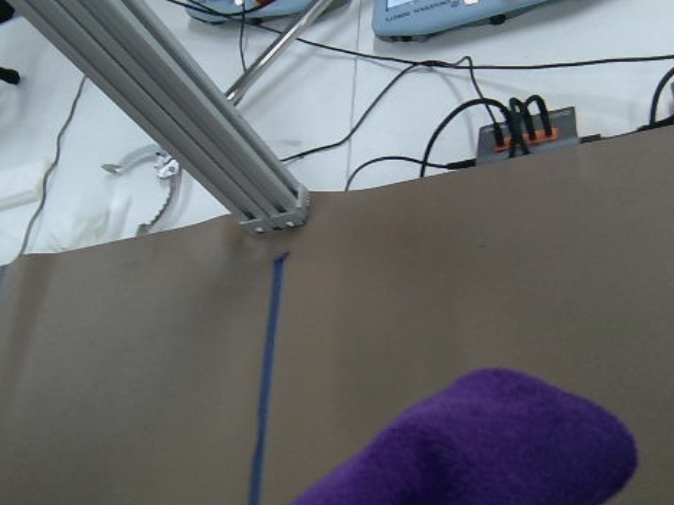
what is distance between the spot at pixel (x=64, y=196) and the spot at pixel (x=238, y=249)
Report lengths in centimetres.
Approx. 48 centimetres.
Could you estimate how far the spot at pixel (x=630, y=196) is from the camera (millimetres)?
Approx. 495 millimetres.
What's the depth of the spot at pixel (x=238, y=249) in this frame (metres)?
Approx. 0.64 metres.
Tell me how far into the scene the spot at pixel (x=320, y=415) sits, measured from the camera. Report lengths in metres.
Approx. 0.52 metres.
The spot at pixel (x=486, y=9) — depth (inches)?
Approx. 30 inches.
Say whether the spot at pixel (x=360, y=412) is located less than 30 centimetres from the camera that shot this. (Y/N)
N.
